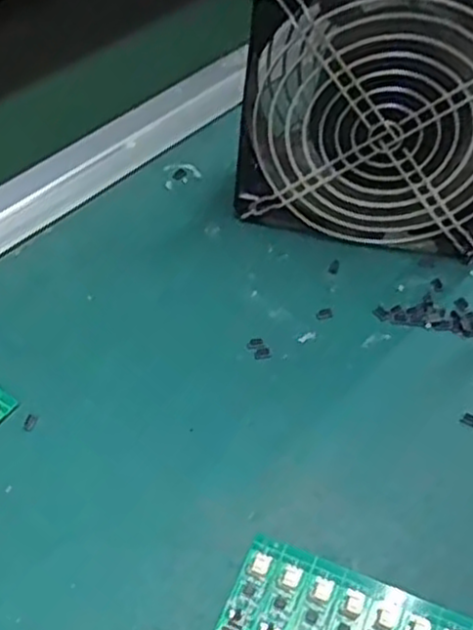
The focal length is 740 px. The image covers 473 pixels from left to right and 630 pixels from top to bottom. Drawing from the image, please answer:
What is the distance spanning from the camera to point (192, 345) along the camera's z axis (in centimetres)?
39.2

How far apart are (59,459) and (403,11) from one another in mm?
254

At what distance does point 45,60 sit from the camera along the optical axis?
1.597 feet

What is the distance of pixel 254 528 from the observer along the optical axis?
323 millimetres

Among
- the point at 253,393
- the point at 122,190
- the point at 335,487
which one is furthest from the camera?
the point at 122,190

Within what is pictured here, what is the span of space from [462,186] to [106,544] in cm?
26.1

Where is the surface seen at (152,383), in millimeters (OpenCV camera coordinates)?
(-43, 36, 373)

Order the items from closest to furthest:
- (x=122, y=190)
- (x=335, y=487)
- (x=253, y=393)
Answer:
1. (x=335, y=487)
2. (x=253, y=393)
3. (x=122, y=190)

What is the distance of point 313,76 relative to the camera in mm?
377

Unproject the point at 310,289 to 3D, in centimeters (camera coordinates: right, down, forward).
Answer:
(4.1, -1.2, 42.2)

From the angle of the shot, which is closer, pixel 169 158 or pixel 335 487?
pixel 335 487

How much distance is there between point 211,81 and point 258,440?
0.248m

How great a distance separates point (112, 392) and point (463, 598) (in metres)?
0.190

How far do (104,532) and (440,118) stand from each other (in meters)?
0.257

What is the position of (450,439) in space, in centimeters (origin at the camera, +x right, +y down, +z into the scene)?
(10.6, 6.3, 36.5)

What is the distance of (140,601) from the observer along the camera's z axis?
0.967ft

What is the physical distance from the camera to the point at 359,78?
1.228 feet

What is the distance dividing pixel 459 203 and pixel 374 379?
0.108 metres

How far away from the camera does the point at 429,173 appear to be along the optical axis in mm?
404

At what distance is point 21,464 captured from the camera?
0.333m

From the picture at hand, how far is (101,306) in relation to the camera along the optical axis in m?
0.403

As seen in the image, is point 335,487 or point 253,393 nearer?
point 335,487
